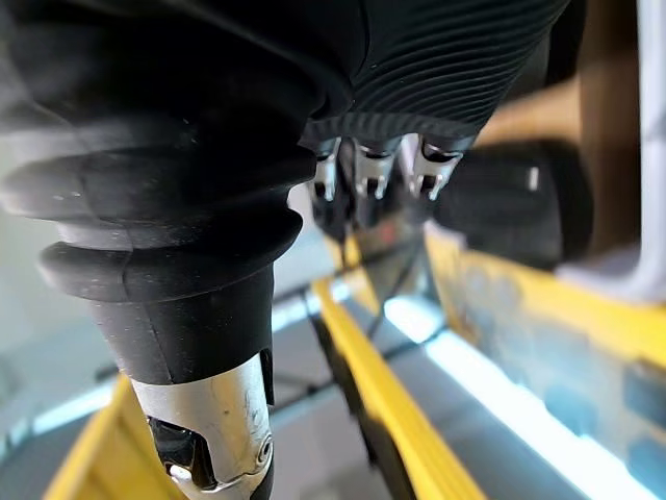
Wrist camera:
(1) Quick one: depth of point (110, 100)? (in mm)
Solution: ~42 mm.
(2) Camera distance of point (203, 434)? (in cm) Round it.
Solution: ~7 cm.
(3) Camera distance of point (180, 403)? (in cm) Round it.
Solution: ~7 cm.
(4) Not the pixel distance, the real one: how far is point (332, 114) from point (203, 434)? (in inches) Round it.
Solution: ~3 in.
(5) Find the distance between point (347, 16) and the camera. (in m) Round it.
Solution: ~0.05 m.
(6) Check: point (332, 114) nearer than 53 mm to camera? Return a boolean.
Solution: False
